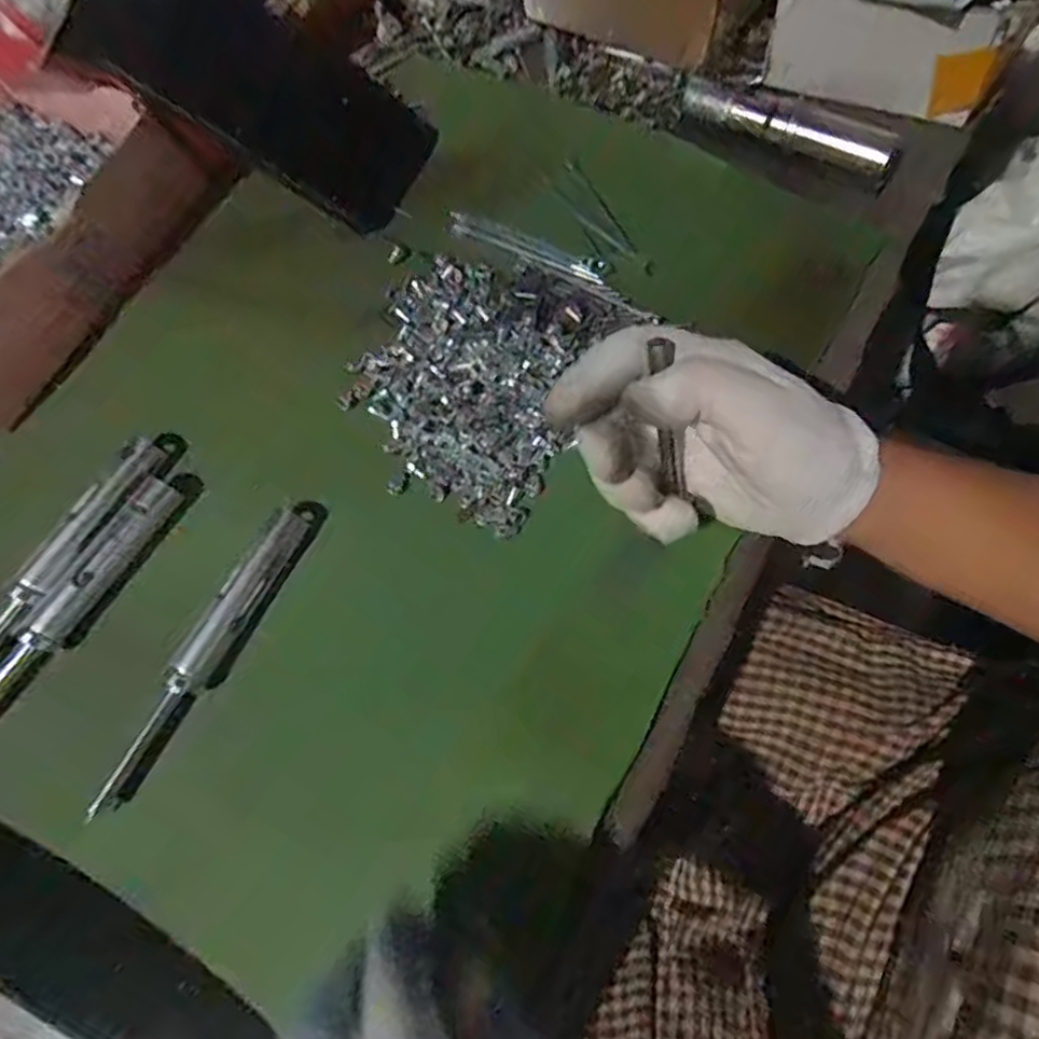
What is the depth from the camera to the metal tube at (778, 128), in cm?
39.3
